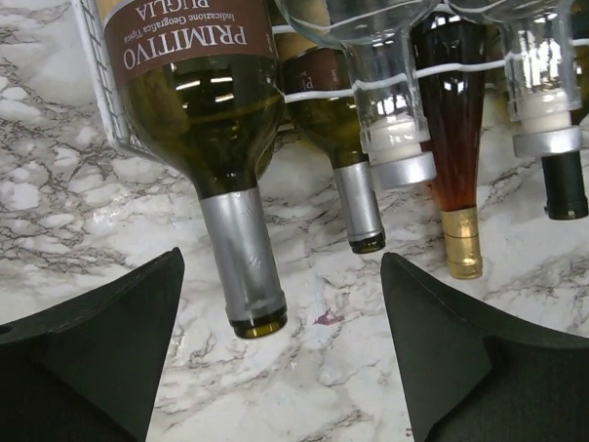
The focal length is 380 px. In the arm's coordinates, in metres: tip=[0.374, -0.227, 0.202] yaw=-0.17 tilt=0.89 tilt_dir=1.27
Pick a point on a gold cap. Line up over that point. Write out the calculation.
Gold cap: pixel (461, 232)
Going straight down, the gripper lands at: (274, 252)
Gap right in the picture ≈ 0.166 m
Gap up in the picture ≈ 0.002 m
Picture right, in the arm's axes = (cos(yaw), sin(yaw)) = (cos(-0.17), sin(-0.17)) = (0.986, -0.169)
Picture up, in the arm's axes = (-sin(yaw), cos(yaw)) = (0.169, 0.986)
Move = gap right · picture right + gap up · picture up = 0.166 · (0.986, -0.169) + 0.002 · (0.169, 0.986) = (0.164, -0.026) m
Goal = tip + move = (0.374, -0.227) + (0.164, -0.026) = (0.538, -0.253) m
Distance to move = √(0.164² + (-0.026)²) = 0.166 m
Already lined up (within 0.02 m)? 0.166 ≥ 0.02, so no
